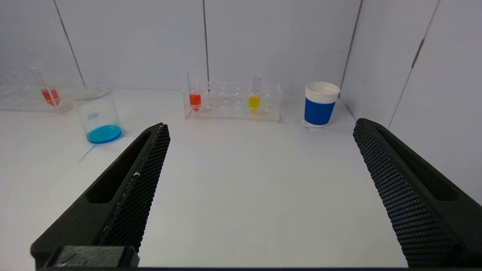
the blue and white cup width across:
63 mm
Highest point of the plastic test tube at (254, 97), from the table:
101 mm
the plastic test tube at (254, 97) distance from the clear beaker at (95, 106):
335 mm
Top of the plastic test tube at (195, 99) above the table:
59 mm
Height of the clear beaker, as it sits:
103 mm
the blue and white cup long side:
108 mm
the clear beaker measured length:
133 mm
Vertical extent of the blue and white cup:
89 mm
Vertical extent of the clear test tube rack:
74 mm
